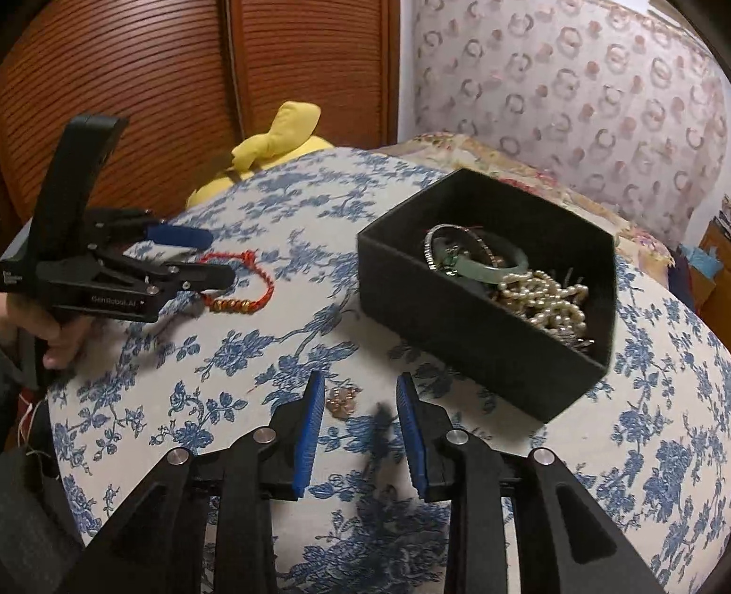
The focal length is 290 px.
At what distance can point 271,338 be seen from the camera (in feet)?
0.542

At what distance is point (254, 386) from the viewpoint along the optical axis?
0.144m

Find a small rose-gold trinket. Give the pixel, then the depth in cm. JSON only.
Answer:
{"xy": [342, 400], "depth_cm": 13.8}

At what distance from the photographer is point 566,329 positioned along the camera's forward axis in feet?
0.430

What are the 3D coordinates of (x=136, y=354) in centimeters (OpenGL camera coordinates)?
(-16.1, -3.8, -15.5)

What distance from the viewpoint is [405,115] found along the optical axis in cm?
195.2

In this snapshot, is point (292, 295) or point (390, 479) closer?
point (390, 479)

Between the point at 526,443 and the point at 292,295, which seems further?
the point at 292,295

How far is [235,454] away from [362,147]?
1.319m

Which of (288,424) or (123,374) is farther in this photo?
(123,374)

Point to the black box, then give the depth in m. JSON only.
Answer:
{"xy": [456, 316], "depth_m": 0.123}

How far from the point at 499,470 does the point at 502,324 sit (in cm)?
5.9

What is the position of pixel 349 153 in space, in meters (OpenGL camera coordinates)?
(-0.022, 0.209, -0.386)

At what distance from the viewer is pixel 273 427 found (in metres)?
0.081

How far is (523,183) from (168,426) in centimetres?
128.9

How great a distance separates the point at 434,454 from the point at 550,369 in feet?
0.217

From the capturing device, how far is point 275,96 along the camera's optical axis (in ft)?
2.378

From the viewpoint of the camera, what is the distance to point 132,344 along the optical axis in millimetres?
161

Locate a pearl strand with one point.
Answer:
(545,298)

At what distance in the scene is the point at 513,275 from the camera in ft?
0.539
